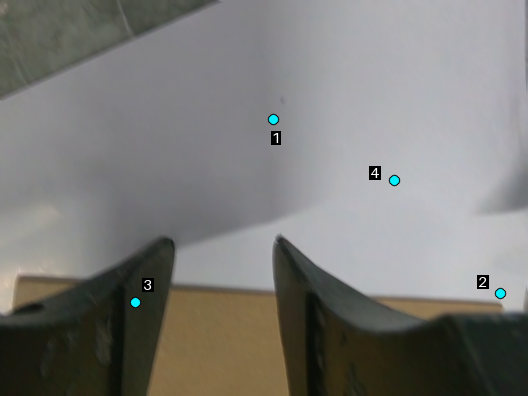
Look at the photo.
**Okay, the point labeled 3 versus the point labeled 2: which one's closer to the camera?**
The point labeled 3

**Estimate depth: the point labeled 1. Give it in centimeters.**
14.9 centimetres

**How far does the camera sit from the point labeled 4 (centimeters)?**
18.7 centimetres

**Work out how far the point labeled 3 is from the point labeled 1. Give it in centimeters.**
9.0 centimetres

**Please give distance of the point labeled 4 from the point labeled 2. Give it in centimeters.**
14.7 centimetres

